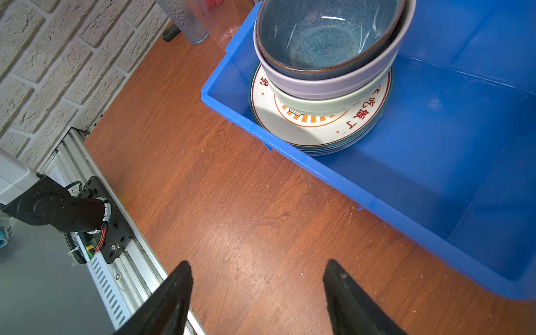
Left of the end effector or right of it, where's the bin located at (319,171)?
right
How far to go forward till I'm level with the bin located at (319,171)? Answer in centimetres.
10.6
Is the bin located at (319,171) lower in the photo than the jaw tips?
no
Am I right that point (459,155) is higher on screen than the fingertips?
yes
